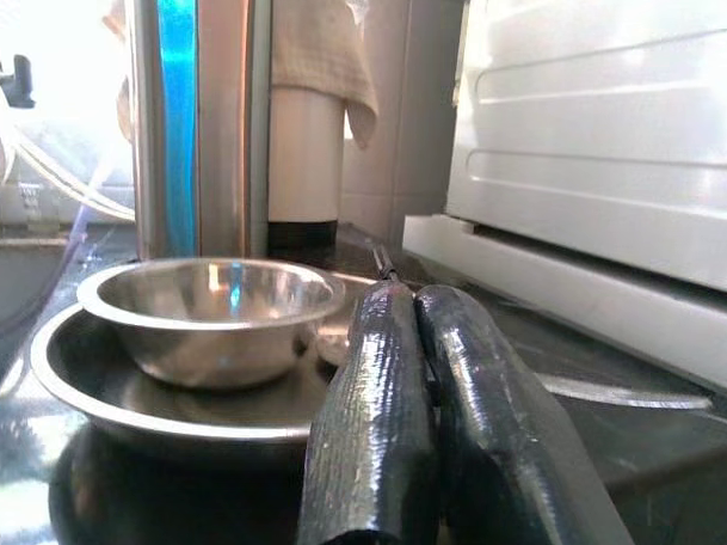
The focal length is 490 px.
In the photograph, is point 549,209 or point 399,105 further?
point 399,105

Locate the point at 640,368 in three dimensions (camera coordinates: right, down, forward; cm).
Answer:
(17.0, 5.9, 29.0)

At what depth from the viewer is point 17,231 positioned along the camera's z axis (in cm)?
51.9

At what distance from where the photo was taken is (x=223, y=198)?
39.2 centimetres

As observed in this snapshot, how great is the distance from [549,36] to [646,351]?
289 millimetres

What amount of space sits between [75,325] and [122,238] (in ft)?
1.067

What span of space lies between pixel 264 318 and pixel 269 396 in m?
0.053

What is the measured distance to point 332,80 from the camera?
1.674ft

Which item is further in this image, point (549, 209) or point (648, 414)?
point (549, 209)

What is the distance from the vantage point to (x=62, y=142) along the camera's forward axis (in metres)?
0.543

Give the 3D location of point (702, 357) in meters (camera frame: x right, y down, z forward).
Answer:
(0.230, 0.058, 0.321)

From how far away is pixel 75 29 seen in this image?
533mm

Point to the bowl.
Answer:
(208, 314)

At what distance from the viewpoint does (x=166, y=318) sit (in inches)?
9.66

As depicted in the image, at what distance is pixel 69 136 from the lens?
544 millimetres

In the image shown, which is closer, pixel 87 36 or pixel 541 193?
pixel 541 193

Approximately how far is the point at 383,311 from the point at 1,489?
0.153 meters

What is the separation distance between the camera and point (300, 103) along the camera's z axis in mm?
501
